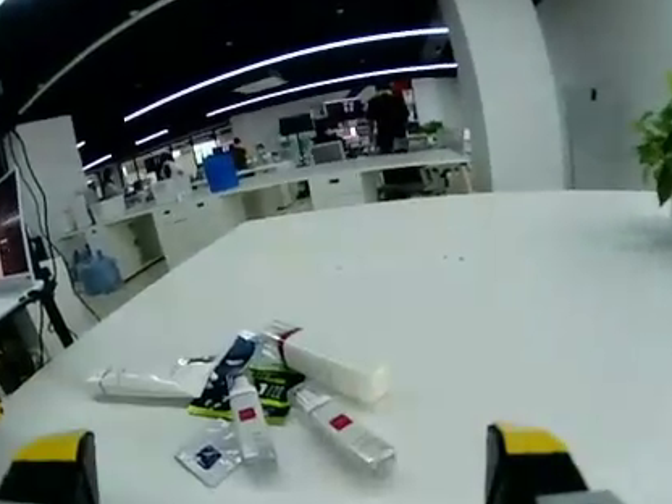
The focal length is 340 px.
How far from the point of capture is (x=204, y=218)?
9.019ft

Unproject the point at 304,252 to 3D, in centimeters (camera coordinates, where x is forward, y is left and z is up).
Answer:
(75.6, 7.0, -0.2)

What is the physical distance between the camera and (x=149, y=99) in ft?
15.08

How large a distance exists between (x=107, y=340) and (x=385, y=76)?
19.947 feet

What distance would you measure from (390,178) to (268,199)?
1.30m

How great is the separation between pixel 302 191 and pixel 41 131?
4.10m

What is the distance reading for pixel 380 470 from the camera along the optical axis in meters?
0.20

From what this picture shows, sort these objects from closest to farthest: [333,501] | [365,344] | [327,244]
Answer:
[333,501]
[365,344]
[327,244]

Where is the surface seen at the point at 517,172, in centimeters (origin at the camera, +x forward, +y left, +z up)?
(242.2, -148.7, 66.7)

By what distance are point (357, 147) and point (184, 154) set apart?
3014mm

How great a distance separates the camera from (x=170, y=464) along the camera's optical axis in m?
0.24

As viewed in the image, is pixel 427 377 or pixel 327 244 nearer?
pixel 427 377

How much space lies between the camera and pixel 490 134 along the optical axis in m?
2.36

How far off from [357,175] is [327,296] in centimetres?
197.2

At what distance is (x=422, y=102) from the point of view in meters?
5.31

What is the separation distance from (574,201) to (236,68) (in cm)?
500.1

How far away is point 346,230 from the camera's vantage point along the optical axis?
0.88 meters

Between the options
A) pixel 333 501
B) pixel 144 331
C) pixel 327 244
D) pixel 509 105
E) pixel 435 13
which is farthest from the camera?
pixel 435 13

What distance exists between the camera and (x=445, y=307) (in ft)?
1.43

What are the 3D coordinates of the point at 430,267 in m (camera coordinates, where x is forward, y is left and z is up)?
(0.568, -0.163, -0.024)

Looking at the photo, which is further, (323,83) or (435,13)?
(323,83)

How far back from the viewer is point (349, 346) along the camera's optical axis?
0.39 m

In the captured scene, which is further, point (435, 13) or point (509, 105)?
point (435, 13)
